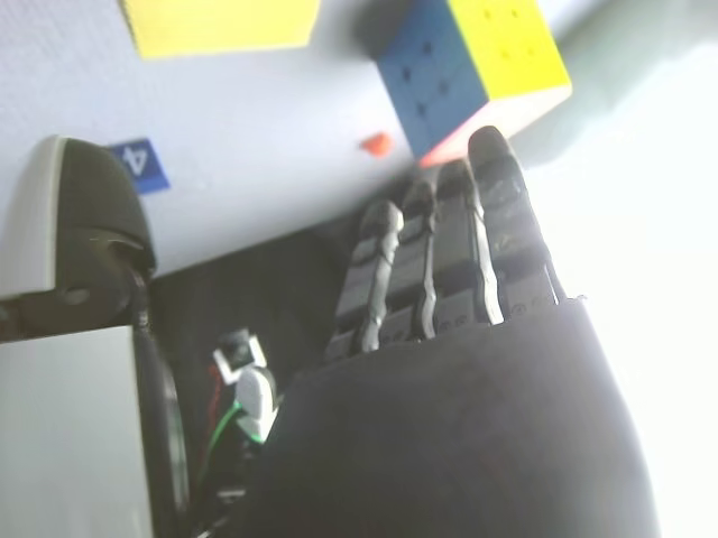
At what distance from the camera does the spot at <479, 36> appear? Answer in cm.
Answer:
22.8
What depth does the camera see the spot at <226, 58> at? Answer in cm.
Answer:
22.6
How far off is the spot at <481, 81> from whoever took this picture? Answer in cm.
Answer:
22.2
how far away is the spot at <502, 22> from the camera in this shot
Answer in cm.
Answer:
24.0
